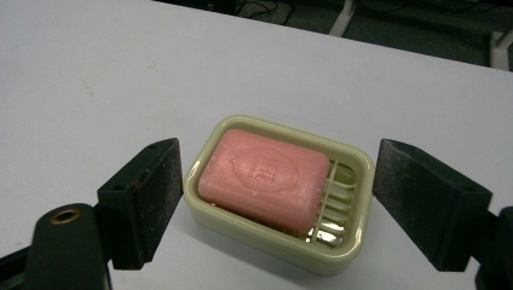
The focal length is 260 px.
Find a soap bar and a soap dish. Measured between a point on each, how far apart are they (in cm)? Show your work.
Soap bar: at (263, 179), depth ≈ 16.5 cm
Soap dish: at (321, 250), depth ≈ 15.2 cm
Offset in the image plane ≈ 5.2 cm
Depth offset = 16.5 − 15.2 = 1.3 cm
Total distance = √(offset in the image plane² + depth offset²) = √(5.2² + 1.3²) = 5.4 cm
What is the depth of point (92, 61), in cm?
31.2
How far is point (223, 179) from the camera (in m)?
0.166
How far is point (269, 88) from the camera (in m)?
0.272
